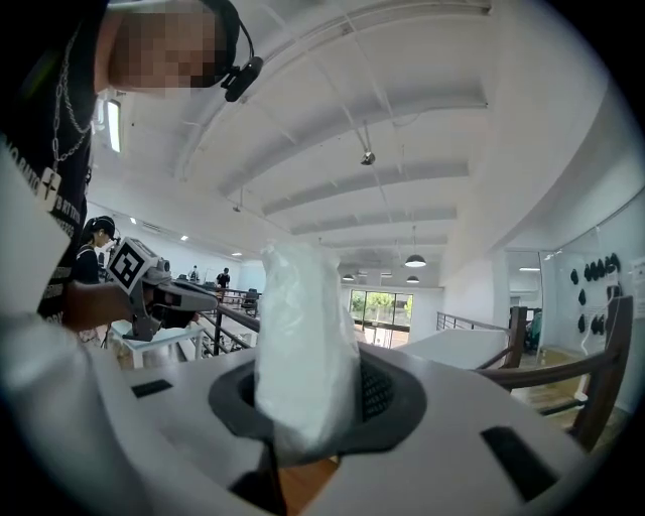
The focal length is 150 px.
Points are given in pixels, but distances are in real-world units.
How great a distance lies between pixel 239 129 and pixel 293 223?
11.885ft

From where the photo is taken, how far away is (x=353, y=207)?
400.4cm

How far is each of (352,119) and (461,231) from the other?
12.089 ft

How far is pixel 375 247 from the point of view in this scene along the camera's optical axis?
5.428 metres

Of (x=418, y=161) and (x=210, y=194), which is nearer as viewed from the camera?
(x=418, y=161)

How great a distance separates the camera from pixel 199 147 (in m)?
1.835

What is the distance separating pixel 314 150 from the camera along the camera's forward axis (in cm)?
218.7

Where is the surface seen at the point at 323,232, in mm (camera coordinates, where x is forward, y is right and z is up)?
(5231, -16, 944)

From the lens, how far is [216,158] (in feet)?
7.649

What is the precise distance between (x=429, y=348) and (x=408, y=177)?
2874mm

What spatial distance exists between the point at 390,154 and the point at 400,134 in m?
0.442

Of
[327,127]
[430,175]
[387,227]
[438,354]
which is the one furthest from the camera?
[387,227]

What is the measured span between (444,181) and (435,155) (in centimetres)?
72.7

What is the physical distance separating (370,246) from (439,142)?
401.0cm

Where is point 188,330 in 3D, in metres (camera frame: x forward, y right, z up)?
(1.033, -1.212, -0.637)

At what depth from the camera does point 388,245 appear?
5.185 metres

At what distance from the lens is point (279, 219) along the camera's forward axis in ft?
16.789

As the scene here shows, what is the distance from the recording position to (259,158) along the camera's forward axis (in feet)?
8.290

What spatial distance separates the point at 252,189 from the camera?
361.8 centimetres

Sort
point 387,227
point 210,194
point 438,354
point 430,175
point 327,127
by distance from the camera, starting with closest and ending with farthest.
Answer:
point 438,354 < point 327,127 < point 430,175 < point 210,194 < point 387,227

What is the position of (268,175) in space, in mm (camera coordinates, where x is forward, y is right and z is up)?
(3079, -1239, 1890)

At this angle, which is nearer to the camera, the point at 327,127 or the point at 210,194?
the point at 327,127

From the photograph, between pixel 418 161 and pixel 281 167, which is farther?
pixel 281 167
